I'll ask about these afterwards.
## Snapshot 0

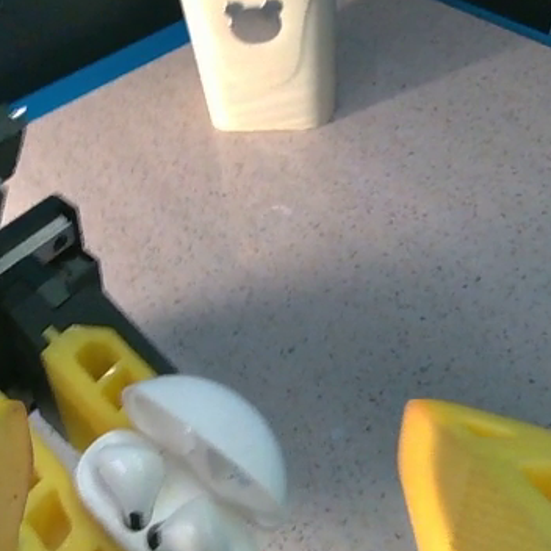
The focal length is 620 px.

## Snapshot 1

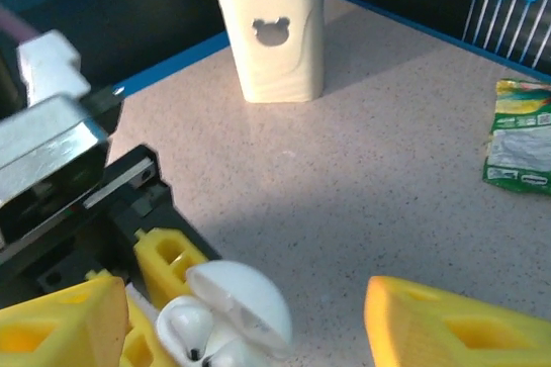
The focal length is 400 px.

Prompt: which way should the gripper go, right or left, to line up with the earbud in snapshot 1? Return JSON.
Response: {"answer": "left"}

